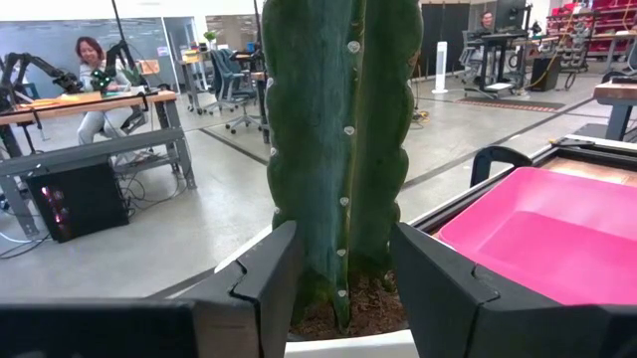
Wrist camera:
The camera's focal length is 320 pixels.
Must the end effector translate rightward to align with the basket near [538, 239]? yes
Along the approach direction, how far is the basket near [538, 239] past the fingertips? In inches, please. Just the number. 11.0
